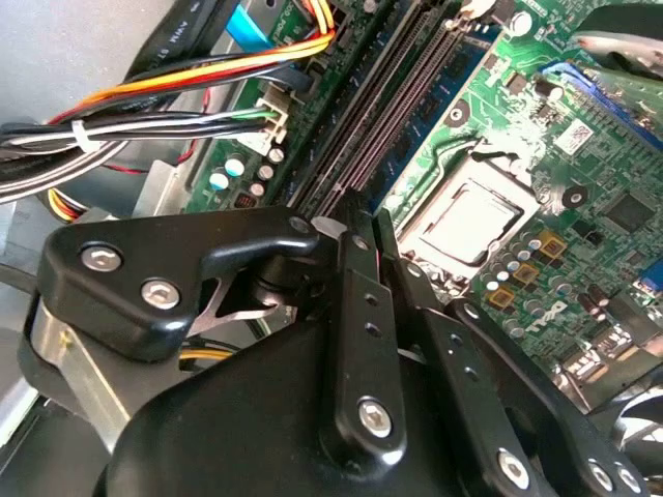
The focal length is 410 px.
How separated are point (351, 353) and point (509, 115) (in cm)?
14.0

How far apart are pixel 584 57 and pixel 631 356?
0.17 metres

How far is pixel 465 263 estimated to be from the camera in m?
0.21

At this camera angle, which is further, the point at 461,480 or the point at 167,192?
the point at 167,192

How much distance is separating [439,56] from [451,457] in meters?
0.14

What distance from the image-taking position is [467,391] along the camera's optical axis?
3.22 inches

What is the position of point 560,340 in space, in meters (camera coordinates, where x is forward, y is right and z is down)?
(0.244, 0.139, 0.057)

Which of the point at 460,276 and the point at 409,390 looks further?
the point at 460,276

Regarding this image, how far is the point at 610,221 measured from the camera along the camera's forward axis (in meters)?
0.20

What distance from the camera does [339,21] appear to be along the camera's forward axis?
0.459 ft

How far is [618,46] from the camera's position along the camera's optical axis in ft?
0.39

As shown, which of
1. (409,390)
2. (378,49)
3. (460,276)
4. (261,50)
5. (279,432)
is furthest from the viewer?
(460,276)

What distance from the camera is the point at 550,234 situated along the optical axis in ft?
0.66

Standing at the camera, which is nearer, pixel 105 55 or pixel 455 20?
pixel 455 20

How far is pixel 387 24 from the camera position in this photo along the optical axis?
0.469 feet

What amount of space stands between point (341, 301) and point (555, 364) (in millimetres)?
222

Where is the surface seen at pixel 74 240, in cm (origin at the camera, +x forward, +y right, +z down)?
(7.5, -4.7, -0.1)

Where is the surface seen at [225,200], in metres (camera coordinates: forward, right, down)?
(0.190, -0.049, -0.021)

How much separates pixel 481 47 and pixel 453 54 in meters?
0.01

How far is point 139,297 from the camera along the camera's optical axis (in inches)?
2.80

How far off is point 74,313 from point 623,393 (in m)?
0.23

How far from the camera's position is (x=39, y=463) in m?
0.19

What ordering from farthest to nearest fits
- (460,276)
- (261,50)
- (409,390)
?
(460,276), (261,50), (409,390)
